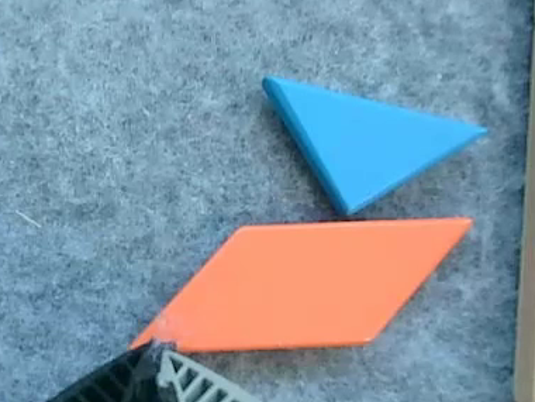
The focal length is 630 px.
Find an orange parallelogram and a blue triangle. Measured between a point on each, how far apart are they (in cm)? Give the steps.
Orange parallelogram: pixel (309, 285), depth ≈ 12.7 cm
Blue triangle: pixel (366, 144), depth ≈ 13.0 cm
Gap in the image plane ≈ 3.1 cm
Depth gap = 13.0 - 12.7 = 0.3 cm
Straight-line distance = √(gap in the image plane² + depth gap²) = √(3.1² + 0.3²) = 3.1 cm
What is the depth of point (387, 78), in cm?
14.1
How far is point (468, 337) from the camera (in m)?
0.135
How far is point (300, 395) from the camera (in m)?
0.134
